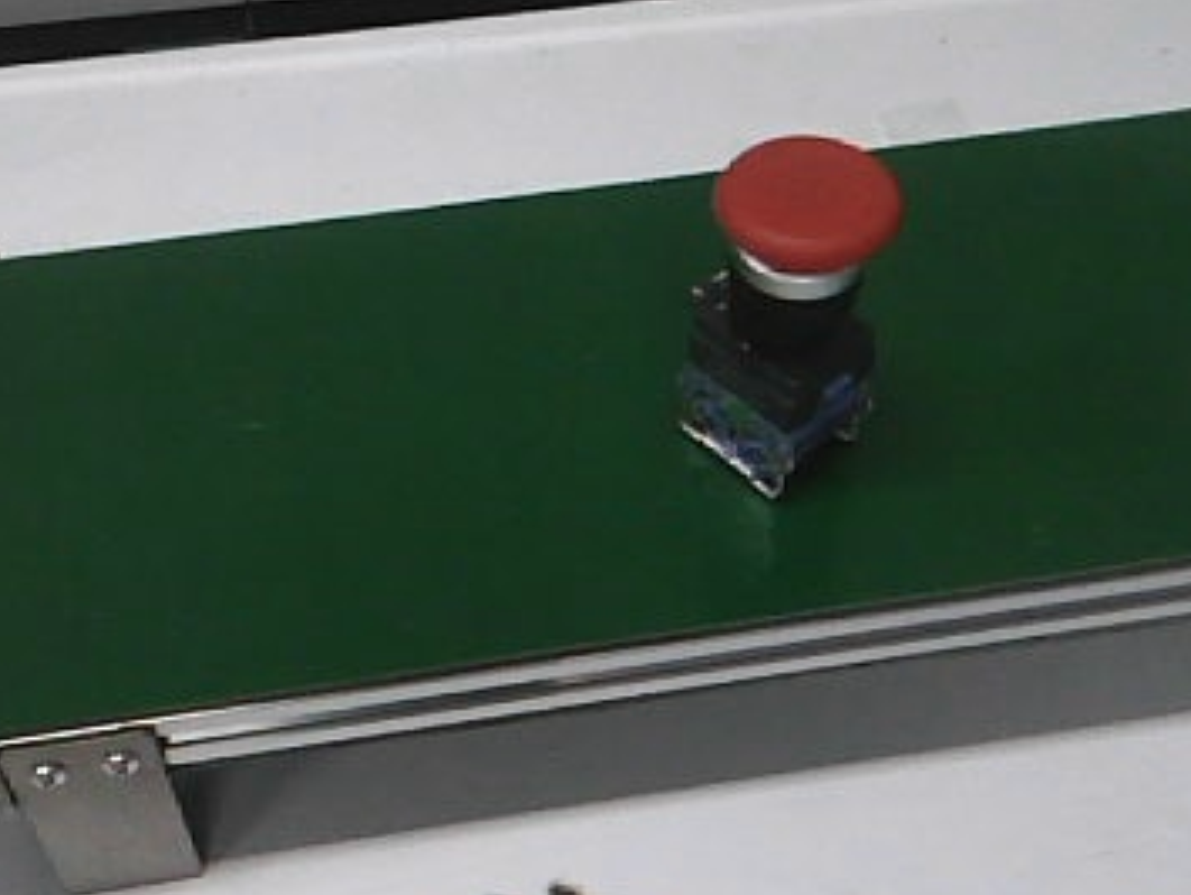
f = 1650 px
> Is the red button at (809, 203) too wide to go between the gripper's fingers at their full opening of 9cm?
No
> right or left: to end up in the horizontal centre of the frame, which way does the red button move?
Left
